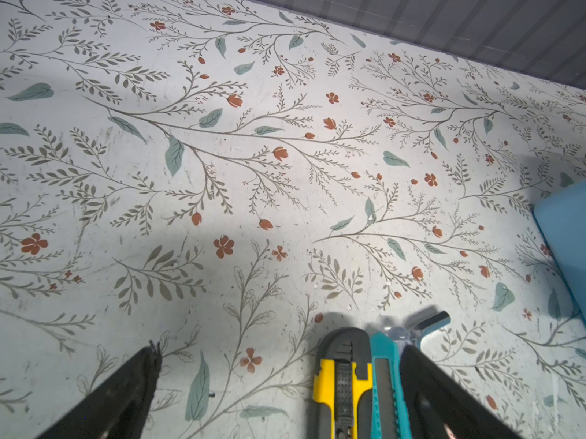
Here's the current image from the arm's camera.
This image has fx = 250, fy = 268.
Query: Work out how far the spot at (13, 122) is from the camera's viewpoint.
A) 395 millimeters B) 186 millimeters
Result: B
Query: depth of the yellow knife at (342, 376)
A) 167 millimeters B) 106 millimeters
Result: A
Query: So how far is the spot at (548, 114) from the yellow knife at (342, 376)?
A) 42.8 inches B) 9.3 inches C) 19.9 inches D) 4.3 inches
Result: C
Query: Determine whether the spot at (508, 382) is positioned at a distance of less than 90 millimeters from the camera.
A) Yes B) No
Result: B
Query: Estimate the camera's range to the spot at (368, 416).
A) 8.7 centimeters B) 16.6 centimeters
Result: B
